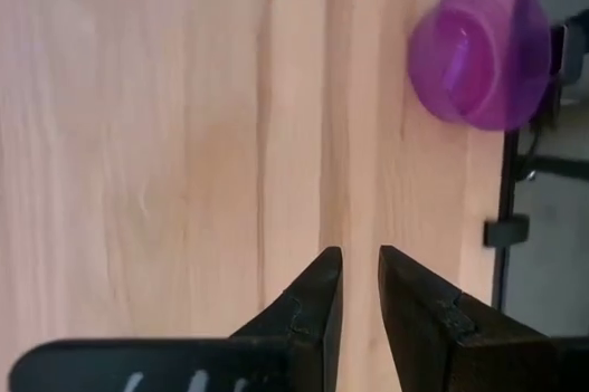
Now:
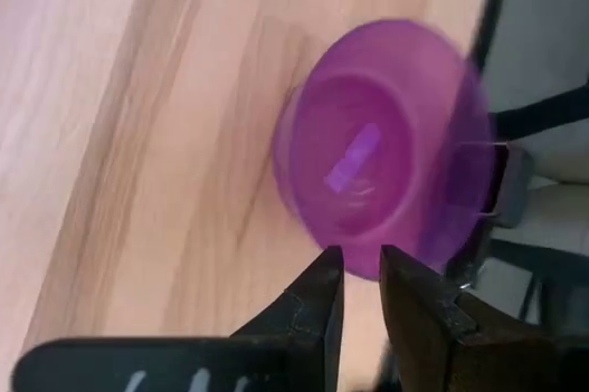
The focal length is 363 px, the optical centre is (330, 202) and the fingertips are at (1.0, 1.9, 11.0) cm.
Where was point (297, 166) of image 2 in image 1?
[422, 77]
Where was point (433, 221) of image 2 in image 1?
[514, 95]
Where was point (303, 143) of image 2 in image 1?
[426, 64]
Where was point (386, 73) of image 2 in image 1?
[465, 4]
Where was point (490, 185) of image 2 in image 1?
[552, 57]
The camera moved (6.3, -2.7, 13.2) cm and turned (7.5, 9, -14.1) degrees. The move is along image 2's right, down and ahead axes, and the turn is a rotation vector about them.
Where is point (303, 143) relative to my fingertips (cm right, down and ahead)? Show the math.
Match in image 1: (426, 64)
Lens distortion: small
Without the rotation = (426, 64) rotated by (-7.5, -9, 14.1) degrees = (388, 138)
Disparity in x = 388 - 303 = 85 px
Pixels from centre = 388 - 330 = 58 px
Depth = (focal length · move right - pixels from centre · move ahead) / disparity = (363 · 6.3 - 58 · 13.2) / 85 = (2286.9 - 765.6) / 85 = 1521.3 / 85 = 17.9 cm
Right of the camera = (x - centre x) · depth / focal length = (303 - 330) · 17.9 / 363 = -1.3 cm
Down from the camera = (y - centre y) · depth / focal length = (143 - 202) · 17.9 / 363 = -2.9 cm
Offset = (right, down, depth) - fingertips = (-1.3, -2.9, 17.9) - (1.0, 1.9, 11.0) = (-2.3, -4.8, 6.9) cm
Between the fingers? no
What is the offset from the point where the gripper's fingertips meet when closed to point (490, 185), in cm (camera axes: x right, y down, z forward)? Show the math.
Match in image 1: (552, 57)
Lens distortion: small, but the shift is too small to rely on once the turn is undone
Depth by eye ≈ 19.7 cm
Right of the camera = (x - centre x) · depth / focal length = (490 - 330) · 19.7 / 363 = 8.7 cm
Down from the camera = (y - centre y) · depth / focal length = (185 - 202) · 19.7 / 363 = -0.9 cm
Offset = (right, down, depth) - fingertips = (8.7, -0.9, 19.7) - (1.0, 1.9, 11.0) = (7.7, -2.8, 8.7) cm
Between the fingers? no
